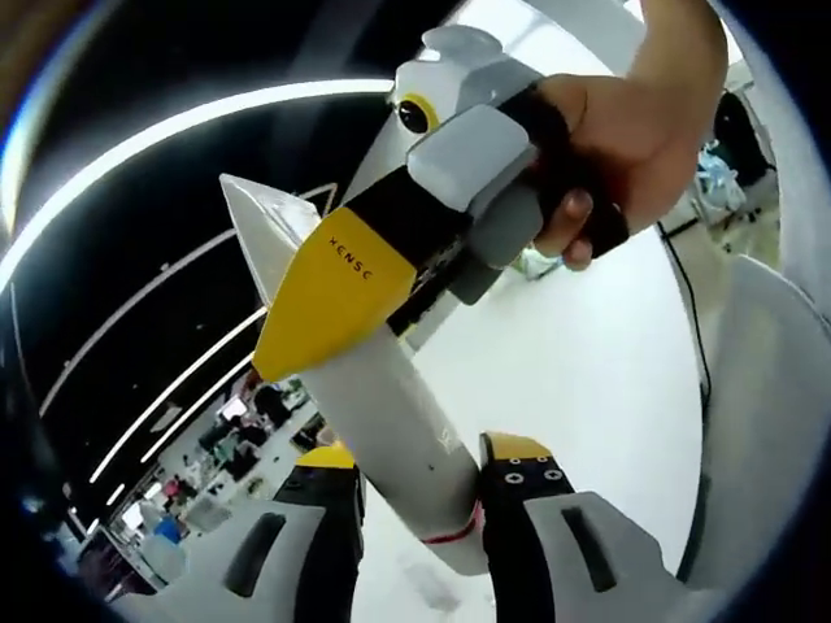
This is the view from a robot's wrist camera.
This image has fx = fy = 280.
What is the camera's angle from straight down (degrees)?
84°
